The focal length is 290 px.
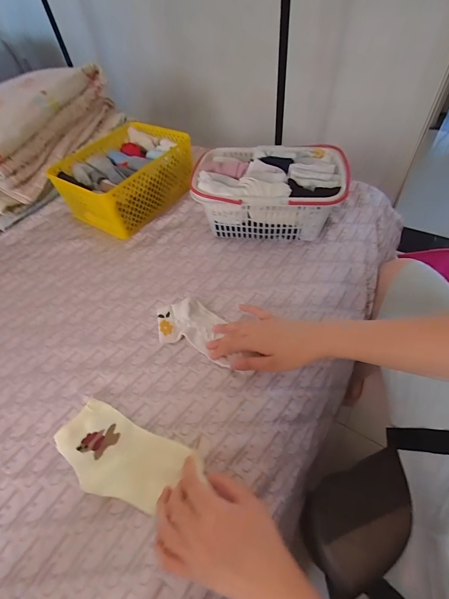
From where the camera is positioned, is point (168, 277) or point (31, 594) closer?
point (31, 594)

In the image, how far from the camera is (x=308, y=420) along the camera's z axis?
43.8 cm

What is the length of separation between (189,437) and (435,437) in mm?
344

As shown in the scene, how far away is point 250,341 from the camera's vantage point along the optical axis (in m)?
0.407

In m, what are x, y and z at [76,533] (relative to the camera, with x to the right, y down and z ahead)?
(-0.166, 0.263, 0.326)

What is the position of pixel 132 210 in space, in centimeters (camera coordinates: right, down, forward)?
(-19.5, -18.8, 61.1)

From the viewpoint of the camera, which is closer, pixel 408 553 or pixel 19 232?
pixel 408 553

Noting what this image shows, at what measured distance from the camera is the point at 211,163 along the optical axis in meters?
0.552

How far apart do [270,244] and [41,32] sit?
5.067 ft

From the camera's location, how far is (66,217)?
2.287ft

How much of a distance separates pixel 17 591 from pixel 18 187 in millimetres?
702

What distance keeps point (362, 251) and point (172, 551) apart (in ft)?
1.790

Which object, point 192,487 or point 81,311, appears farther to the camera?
point 81,311

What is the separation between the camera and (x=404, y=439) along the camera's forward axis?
17.63 inches

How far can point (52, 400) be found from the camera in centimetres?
42.2

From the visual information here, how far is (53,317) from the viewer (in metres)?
0.516

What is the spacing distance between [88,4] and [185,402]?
1.654 m

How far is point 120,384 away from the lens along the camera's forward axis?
1.413ft

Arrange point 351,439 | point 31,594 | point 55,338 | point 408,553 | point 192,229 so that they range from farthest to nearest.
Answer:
1. point 351,439
2. point 192,229
3. point 55,338
4. point 408,553
5. point 31,594

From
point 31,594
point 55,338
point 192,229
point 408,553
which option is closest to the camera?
point 31,594

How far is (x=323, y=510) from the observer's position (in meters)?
0.585

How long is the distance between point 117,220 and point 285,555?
1.923ft

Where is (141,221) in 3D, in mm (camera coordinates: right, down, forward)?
(-185, -173, 647)
